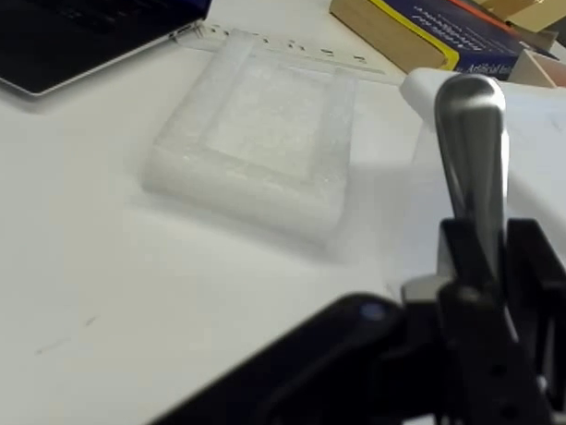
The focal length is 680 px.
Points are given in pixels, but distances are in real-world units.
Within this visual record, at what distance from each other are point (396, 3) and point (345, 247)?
47.3 centimetres

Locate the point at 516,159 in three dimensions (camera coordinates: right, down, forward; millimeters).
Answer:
(108, -25, 303)

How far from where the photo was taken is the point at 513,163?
29.7 cm

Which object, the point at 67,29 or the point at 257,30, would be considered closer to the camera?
the point at 67,29

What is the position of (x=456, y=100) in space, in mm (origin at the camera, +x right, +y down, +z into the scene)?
(47, -31, 179)

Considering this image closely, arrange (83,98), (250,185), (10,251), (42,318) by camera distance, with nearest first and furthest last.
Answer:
1. (42,318)
2. (10,251)
3. (250,185)
4. (83,98)

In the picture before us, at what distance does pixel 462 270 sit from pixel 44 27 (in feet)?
1.476

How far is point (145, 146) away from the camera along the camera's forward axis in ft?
1.447

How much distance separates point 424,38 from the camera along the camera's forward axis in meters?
0.720

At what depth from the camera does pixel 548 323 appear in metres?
0.130

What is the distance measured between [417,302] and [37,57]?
40.5cm

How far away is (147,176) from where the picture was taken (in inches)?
15.82

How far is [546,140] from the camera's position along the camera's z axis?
343mm

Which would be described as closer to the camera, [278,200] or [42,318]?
[42,318]

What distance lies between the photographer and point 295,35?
70.6 cm

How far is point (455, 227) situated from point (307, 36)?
0.600 m

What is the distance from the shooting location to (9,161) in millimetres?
386

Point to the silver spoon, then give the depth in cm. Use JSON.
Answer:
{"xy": [473, 141], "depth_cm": 17.4}
